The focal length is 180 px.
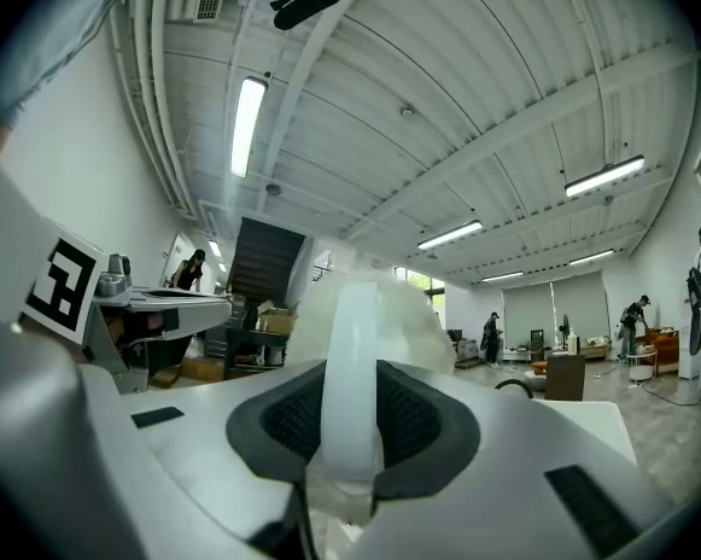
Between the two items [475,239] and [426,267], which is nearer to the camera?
[475,239]

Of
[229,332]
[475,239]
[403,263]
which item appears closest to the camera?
[229,332]

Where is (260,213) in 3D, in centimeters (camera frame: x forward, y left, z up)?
(276.9, 152.2, 110.6)

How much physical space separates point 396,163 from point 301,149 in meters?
1.12

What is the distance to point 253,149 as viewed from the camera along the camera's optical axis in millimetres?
1761

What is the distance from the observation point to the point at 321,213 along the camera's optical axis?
3048 millimetres

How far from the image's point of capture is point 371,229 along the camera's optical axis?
134.40 inches

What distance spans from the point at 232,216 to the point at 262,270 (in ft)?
4.81

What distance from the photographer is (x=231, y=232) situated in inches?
141.37

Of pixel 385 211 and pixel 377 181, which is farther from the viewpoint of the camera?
pixel 385 211

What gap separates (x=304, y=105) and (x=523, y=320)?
728.2 cm

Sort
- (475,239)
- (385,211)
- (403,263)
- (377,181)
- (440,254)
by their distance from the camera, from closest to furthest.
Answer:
(377,181)
(385,211)
(475,239)
(440,254)
(403,263)

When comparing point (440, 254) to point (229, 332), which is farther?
point (440, 254)

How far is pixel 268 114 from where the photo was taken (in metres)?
1.33

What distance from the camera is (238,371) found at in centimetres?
209.0

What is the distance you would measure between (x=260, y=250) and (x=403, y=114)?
11.598ft

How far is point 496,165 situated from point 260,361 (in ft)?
13.09

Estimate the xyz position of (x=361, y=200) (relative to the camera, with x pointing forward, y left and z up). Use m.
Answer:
(2.636, -0.161, 1.211)

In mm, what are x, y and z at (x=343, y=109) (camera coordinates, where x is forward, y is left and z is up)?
(1289, 83, 1567)

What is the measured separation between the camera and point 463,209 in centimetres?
241.9

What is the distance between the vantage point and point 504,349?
15.443ft

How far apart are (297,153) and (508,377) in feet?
18.85

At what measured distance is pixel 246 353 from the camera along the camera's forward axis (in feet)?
9.24
